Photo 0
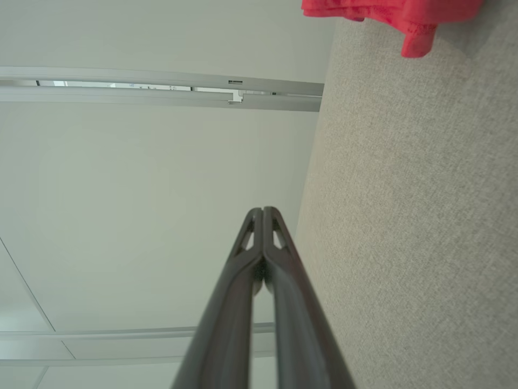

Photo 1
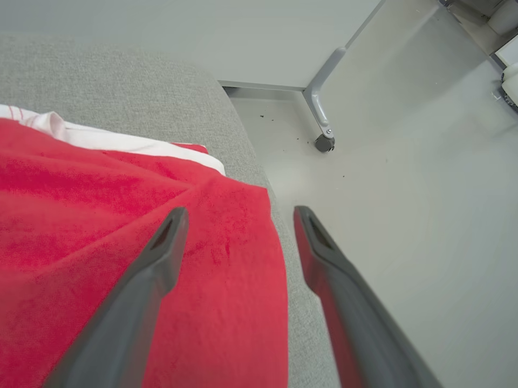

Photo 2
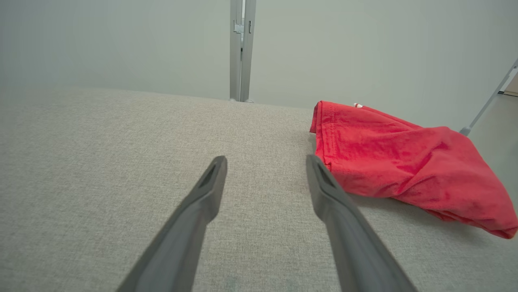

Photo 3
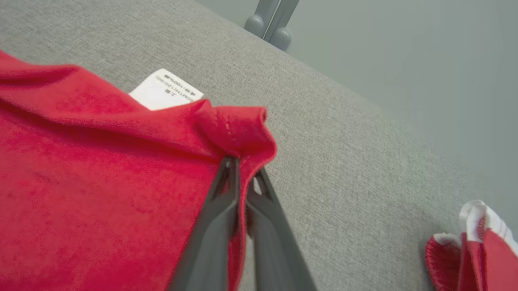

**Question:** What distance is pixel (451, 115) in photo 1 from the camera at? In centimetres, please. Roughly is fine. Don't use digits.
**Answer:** One hundred eighty-four centimetres

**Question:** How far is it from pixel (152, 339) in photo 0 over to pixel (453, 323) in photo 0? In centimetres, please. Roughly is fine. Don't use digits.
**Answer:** One hundred twenty-three centimetres

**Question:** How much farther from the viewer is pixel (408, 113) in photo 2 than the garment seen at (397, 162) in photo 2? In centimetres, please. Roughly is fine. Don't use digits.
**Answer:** Fifty-eight centimetres

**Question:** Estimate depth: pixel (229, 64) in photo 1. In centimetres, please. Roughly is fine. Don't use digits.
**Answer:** Seventy-one centimetres

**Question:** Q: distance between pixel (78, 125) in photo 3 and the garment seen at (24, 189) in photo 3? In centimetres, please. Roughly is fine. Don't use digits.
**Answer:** Three centimetres

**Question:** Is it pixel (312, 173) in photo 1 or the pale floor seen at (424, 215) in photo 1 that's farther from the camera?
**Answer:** The pale floor seen at (424, 215) in photo 1

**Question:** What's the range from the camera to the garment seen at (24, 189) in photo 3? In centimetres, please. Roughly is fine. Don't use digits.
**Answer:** Nine centimetres

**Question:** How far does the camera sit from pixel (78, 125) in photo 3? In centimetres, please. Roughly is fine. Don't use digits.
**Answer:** Eleven centimetres

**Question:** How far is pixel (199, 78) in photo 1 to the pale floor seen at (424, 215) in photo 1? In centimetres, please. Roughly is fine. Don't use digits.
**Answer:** One hundred eleven centimetres

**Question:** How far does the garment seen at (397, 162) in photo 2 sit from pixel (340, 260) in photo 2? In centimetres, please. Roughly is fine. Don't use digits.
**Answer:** Twenty-one centimetres

